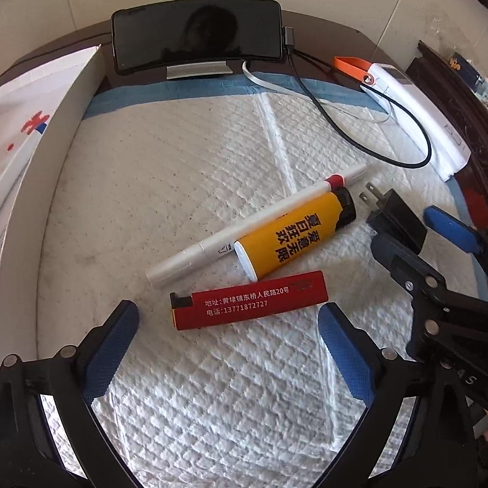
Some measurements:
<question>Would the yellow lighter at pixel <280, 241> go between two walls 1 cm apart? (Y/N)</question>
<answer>N</answer>
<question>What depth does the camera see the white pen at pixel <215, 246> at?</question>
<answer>12.0 cm</answer>
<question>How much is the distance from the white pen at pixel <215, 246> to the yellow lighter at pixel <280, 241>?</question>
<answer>3.3 cm</answer>
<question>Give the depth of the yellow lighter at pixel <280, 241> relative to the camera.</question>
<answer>11.4 cm</answer>
